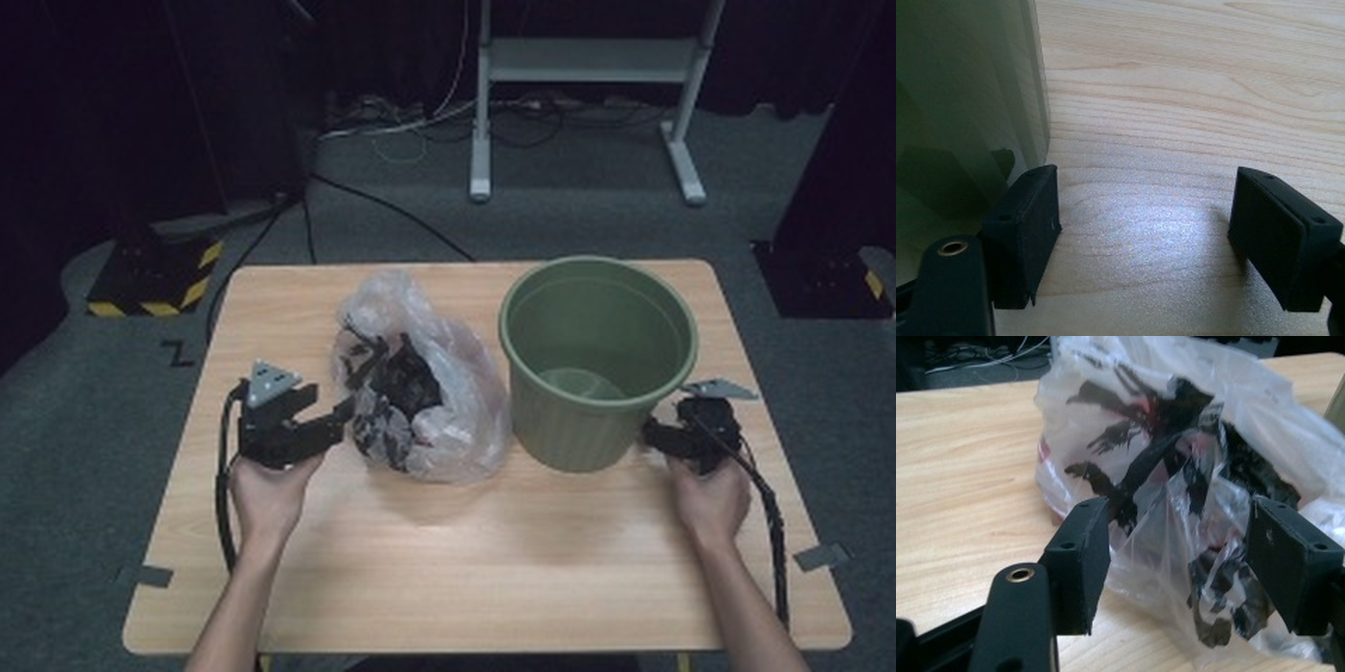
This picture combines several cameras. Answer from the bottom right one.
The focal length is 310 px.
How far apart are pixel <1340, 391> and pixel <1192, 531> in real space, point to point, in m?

My estimate is 0.224 metres.

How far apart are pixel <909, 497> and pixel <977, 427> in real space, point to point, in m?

My estimate is 0.103 metres.

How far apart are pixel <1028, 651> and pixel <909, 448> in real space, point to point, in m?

My estimate is 0.333 metres.

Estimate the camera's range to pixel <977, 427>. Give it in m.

Roughly 0.339 metres from the viewpoint.

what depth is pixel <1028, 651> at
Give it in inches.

About 1.9 inches from the camera.

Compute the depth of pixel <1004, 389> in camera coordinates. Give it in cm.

I'd estimate 39.0 centimetres.

